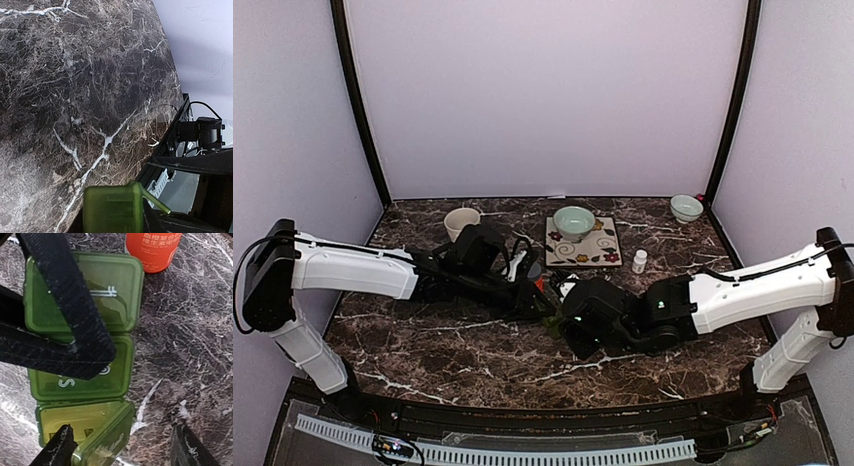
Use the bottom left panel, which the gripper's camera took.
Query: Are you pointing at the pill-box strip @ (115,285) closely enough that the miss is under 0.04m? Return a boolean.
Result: false
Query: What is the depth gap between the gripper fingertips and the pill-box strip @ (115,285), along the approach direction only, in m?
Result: 0.015m
